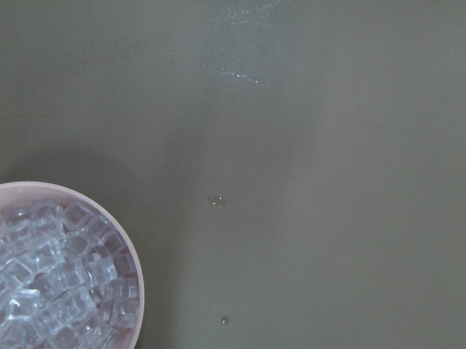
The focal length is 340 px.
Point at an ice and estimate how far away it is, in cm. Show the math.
Pixel: (100, 270)
Edge pixels: (96, 261), (103, 283)
Size in pixels = √((103 − 96)² + (283 − 261)²) = 23 px
Real size ≈ 2.3 cm
Depth = focal length × real size ÷ size in pixels = 340 × 2.3 ÷ 23 = 34.0 cm
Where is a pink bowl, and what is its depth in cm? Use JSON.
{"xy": [17, 194], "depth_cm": 30.7}
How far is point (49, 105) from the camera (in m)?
0.389
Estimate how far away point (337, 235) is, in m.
0.399
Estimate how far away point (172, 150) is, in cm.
39.4
